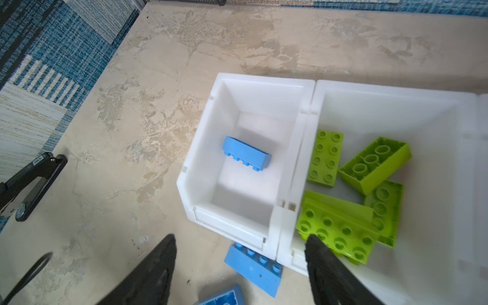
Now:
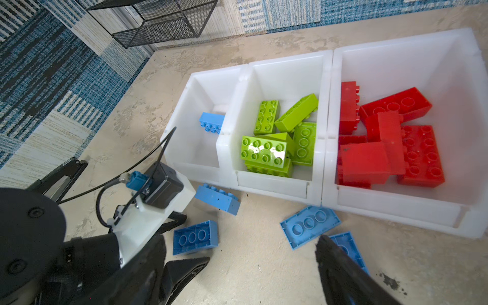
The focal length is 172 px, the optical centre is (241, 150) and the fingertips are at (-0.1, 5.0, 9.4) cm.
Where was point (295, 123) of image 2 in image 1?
[375, 185]
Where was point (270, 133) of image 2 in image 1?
[332, 186]
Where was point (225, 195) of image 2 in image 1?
[270, 271]
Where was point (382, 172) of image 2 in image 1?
out of view
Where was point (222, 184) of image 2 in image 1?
[266, 256]
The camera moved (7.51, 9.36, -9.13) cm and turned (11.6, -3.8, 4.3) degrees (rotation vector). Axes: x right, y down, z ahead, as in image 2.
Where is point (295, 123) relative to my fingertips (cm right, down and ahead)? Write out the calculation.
Match in image 1: (375, 185)
Lens distortion: small
Corrected for the turn = (375, 185) rotated by (-11.6, 3.8, -4.3) degrees = (408, 214)
Parallax in x = 408 - 295 = 113 px
Pixels from centre = 408 - 241 = 167 px
Depth = (focal length × move right - pixels from centre × move ahead) / parallax = (172 × 7.51 - 167 × (-9.13)) / 113 = (1291.72 - (-1524.71)) / 113 = 2816.43 / 113 = 24.9 cm
Right of the camera ≈ 7.9 cm
Down from the camera ≈ -3.6 cm
From the fingertips = (right, down, depth) - fingertips = (7.9, -3.6, 24.9) - (-0.1, 5.0, 9.4) = (8.0, -8.6, 15.5) cm
Between the fingers? no
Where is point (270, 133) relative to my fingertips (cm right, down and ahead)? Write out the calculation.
Match in image 1: (332, 186)
Lens distortion: small
Corrected for the turn = (332, 186) rotated by (-11.6, 3.8, -4.3) degrees = (358, 218)
Parallax in x = 358 - 270 = 88 px
Pixels from centre = 358 - 241 = 117 px
Depth = (focal length × move right - pixels from centre × move ahead) / parallax = (172 × 7.51 - 117 × (-9.13)) / 88 = (1291.72 - (-1068.21)) / 88 = 2359.93 / 88 = 26.8 cm
Right of the camera = (x - centre x) × depth / focal length = (270 - 241) × 26.8 / 172 = 4.5 cm
Down from the camera = (y - centre y) × depth / focal length = (133 - 150) × 26.8 / 172 = -2.6 cm
From the fingertips = (right, down, depth) - fingertips = (4.5, -2.6, 26.8) - (-0.1, 5.0, 9.4) = (4.6, -7.6, 17.4) cm
Between the fingers? no
